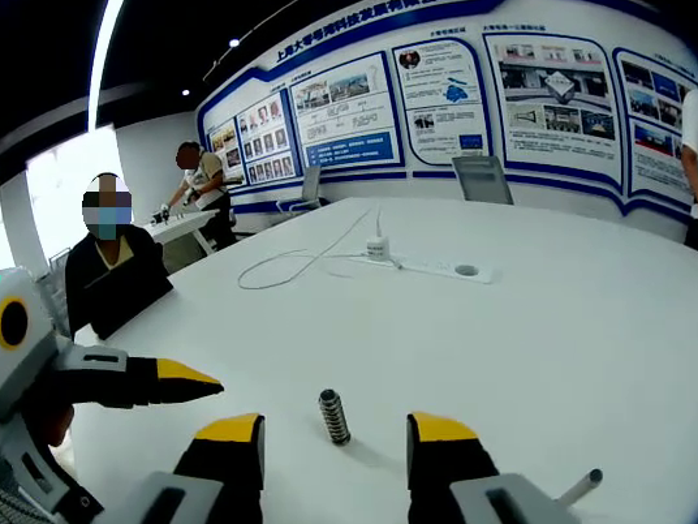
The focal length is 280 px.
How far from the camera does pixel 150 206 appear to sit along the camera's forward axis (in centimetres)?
348.2

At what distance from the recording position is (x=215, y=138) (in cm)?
371.0

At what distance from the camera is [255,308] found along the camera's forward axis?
16.33 inches

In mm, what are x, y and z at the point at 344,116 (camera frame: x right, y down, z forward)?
(-30, -1379, 2335)

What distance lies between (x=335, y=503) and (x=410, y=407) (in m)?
0.11

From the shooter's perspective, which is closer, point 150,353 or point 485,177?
point 150,353

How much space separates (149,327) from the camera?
398 millimetres

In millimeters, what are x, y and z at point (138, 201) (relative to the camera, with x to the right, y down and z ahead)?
(-3275, -1050, 3309)

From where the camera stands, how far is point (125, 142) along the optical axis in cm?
292.6

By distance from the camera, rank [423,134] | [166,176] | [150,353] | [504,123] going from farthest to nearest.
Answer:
[166,176] → [423,134] → [504,123] → [150,353]

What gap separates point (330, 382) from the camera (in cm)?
25.0

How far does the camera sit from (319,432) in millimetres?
196

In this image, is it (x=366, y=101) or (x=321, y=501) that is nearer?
(x=321, y=501)

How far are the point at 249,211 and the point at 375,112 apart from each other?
2.54 m

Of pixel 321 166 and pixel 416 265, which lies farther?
pixel 321 166

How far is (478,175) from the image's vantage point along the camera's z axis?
1.30 metres

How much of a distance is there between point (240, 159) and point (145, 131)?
188.8 cm

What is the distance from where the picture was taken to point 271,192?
3410mm

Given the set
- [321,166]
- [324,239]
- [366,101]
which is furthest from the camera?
[321,166]

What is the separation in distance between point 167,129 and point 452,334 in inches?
198.76

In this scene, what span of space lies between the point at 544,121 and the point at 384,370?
2062mm

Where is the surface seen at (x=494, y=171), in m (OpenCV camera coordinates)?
(0.847, -0.544, 1.382)

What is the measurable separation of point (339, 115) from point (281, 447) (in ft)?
8.80
